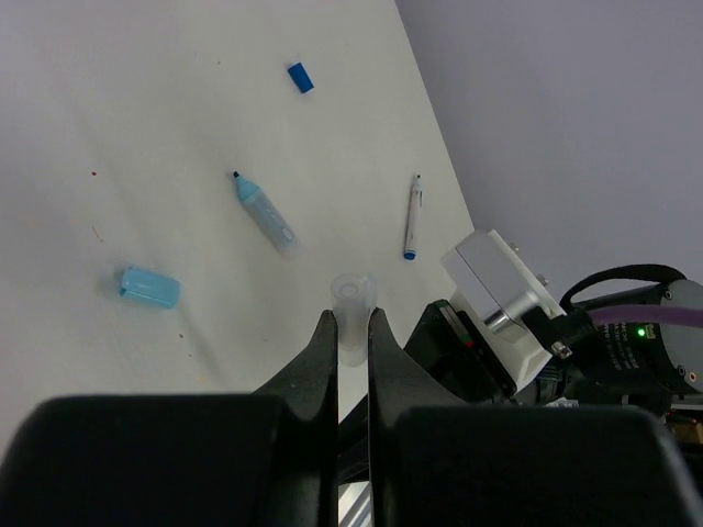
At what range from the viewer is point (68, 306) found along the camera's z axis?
287 mm

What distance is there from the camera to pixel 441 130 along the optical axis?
0.804 meters

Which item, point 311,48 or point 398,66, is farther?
point 398,66

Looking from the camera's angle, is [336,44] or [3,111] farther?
[336,44]

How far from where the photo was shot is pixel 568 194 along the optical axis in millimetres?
728

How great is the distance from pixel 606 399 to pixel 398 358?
0.227 metres

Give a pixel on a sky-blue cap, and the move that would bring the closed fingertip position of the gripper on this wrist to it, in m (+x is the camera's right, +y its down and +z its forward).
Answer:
[149,287], offset (-0.151, -0.003, 0.166)

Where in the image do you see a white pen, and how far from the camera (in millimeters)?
(412, 216), 614 millimeters

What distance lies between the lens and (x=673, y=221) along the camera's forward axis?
65.8 centimetres

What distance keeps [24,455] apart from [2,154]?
32.6 cm

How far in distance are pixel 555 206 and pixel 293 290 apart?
1.740ft

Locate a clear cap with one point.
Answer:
(352,299)

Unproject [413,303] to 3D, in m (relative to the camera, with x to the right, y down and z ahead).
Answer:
(0.077, 0.052, 0.595)

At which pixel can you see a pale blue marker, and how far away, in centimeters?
[265, 212], 41.1 centimeters

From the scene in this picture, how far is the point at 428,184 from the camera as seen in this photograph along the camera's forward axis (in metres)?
0.681

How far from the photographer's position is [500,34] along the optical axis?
688 mm

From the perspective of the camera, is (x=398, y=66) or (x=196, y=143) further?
(x=398, y=66)

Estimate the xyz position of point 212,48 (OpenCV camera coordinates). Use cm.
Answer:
(-13.9, -20.8, 40.9)

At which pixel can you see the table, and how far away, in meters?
[132,132], 0.338 meters

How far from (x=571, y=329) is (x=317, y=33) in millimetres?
500

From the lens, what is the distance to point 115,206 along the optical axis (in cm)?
32.0

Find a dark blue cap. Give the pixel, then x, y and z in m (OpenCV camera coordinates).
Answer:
(299, 77), at (-0.066, -0.212, 0.482)

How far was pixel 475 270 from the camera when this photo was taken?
18.1 cm
